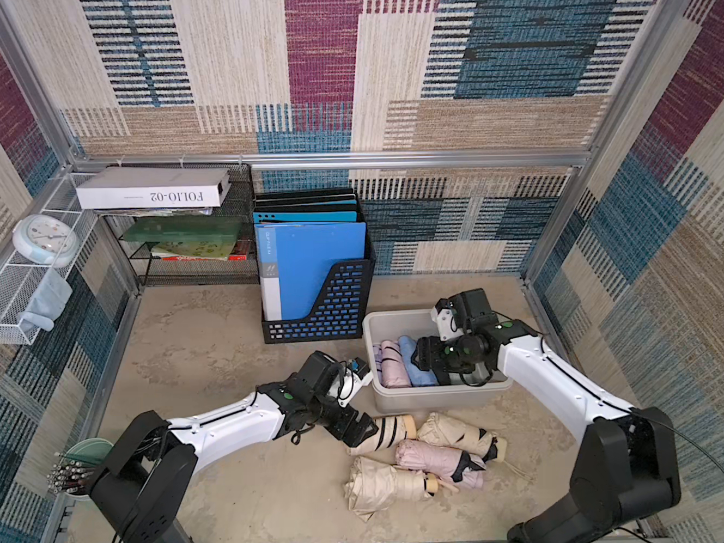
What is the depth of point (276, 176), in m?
1.01
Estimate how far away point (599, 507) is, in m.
0.47
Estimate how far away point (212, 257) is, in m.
0.99
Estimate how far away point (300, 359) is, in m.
1.05
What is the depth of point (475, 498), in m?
0.84
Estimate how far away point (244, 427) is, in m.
0.56
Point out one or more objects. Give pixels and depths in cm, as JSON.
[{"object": "beige umbrella front", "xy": [371, 486], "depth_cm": 79.6}, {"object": "white folio box", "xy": [213, 184], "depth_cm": 80.9}, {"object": "red book", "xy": [240, 251], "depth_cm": 102.5}, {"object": "black wire shelf", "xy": [167, 246], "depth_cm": 102.6}, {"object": "teal file folder", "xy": [263, 216], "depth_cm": 94.1}, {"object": "beige umbrella", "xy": [437, 426], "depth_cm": 87.5}]
